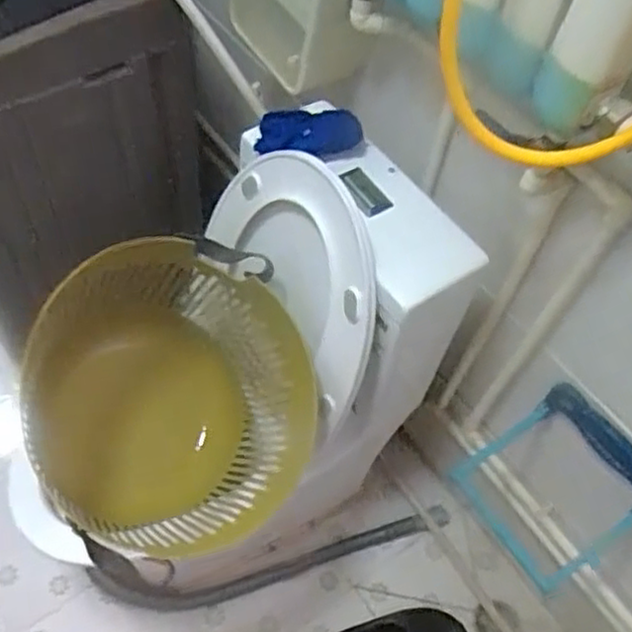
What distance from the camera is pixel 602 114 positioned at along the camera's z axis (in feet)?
2.28

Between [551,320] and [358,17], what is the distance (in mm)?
494

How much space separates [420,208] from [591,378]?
34.9 centimetres

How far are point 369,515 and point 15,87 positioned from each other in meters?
1.01

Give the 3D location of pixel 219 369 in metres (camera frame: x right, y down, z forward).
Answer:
(-0.159, 0.087, 1.142)

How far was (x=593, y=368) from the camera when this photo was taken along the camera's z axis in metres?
1.00

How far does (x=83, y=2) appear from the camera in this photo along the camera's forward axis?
3.210 ft

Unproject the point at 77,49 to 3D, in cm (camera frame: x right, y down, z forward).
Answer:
(-35.1, -39.2, 102.7)

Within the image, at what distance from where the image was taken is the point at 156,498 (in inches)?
42.30

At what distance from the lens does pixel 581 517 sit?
115.0 centimetres

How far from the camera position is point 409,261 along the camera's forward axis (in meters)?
0.91

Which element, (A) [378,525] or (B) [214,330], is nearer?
(B) [214,330]

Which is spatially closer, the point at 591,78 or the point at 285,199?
the point at 591,78

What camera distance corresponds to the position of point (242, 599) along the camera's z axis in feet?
4.43

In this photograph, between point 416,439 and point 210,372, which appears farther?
point 416,439

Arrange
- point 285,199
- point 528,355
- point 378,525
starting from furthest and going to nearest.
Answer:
point 378,525, point 528,355, point 285,199

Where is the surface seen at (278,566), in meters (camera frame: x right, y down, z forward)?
(-0.075, 0.497, 1.391)

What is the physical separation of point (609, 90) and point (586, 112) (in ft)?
0.10

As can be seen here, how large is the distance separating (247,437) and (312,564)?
1.412ft

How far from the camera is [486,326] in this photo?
1.16 meters

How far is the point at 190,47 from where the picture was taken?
1125 mm

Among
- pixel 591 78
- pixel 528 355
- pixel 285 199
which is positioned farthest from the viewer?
pixel 528 355

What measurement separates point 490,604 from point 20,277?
3.594ft
